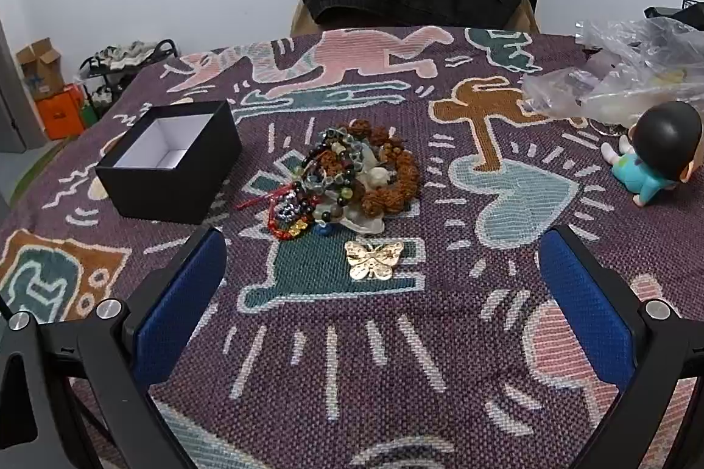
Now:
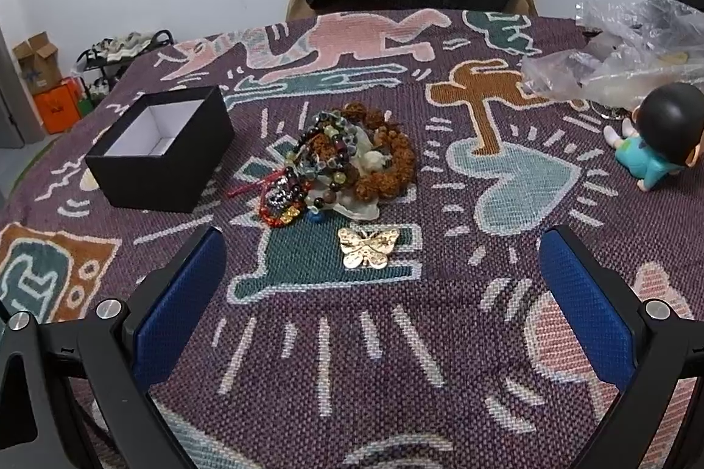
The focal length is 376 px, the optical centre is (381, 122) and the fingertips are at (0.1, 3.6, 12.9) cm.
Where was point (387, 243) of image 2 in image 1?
[392, 255]
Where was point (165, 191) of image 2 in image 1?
[174, 202]
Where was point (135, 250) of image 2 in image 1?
[145, 259]
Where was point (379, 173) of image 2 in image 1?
[384, 188]
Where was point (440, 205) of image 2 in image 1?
[443, 220]
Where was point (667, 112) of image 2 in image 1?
[662, 131]
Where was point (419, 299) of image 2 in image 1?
[423, 309]
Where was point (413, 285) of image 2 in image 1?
[417, 296]
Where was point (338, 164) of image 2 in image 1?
[345, 179]
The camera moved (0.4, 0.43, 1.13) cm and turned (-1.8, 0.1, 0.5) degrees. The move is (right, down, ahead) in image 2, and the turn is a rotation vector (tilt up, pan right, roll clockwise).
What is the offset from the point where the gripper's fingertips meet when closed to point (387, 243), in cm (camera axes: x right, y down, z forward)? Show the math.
Match in image 1: (392, 255)
Lens distortion: small
With the camera's turn undone = (392, 255) rotated by (1.8, -0.1, -0.5) degrees = (392, 242)
Disparity in x = 392 - 387 = 5 px, too small to triangulate
Estimated depth ≈ 23.8 cm
Right of the camera ≈ 0.4 cm
Down from the camera ≈ 7.9 cm
From the fingertips = (right, down, depth) - fingertips = (0.4, 7.9, 23.8) - (0.1, 3.6, 12.9) = (0.3, 4.3, 10.9) cm
Between the fingers? no
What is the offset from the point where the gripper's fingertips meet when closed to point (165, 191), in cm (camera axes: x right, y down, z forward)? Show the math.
Match in image 1: (174, 202)
Lens distortion: too large to triangulate
Estimated depth ≈ 26.8 cm
Right of the camera ≈ -17.7 cm
Down from the camera ≈ 5.7 cm
From the fingertips = (right, down, depth) - fingertips = (-17.7, 5.7, 26.8) - (0.1, 3.6, 12.9) = (-17.8, 2.1, 13.9) cm
Between the fingers? no
